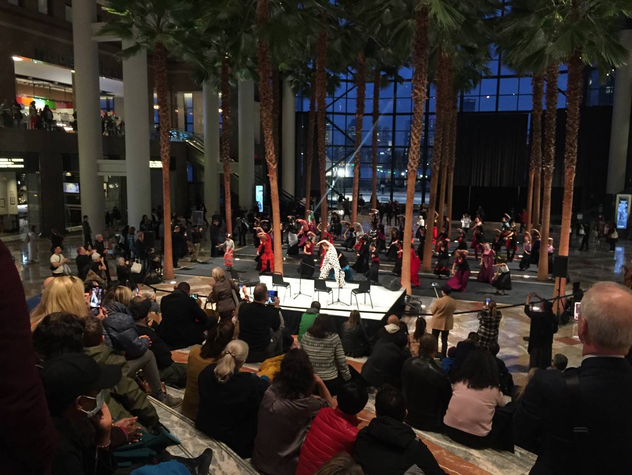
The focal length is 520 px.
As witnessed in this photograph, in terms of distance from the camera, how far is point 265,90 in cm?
1569

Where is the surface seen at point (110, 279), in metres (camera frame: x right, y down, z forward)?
(-5.87, 1.20, 14.88)

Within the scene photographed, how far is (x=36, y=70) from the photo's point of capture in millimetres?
26844

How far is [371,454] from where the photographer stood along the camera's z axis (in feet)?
11.1

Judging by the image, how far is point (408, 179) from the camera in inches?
586

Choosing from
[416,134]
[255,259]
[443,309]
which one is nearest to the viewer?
[443,309]

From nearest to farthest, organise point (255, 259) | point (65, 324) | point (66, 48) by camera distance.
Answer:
point (65, 324)
point (255, 259)
point (66, 48)

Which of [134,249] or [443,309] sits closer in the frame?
[443,309]

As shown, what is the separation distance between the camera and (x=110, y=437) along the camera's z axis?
3.08 metres

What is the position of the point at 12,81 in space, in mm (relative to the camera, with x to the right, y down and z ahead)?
(-13722, -7042, 23531)

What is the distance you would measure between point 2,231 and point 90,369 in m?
24.5

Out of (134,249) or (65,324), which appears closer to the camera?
(65,324)

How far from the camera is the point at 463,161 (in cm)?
3747

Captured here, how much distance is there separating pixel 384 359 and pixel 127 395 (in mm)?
3549

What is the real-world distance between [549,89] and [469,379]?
44.3 feet

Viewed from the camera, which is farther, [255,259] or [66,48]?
[66,48]

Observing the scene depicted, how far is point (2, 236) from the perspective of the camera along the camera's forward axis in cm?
2331

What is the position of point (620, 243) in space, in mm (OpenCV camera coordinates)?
(15103, 318, 25859)

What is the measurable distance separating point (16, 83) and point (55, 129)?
16.0 feet

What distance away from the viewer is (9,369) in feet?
4.01

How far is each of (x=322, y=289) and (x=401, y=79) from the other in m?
16.9

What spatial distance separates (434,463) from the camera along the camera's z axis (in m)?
3.43

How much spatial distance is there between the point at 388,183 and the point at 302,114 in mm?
8626
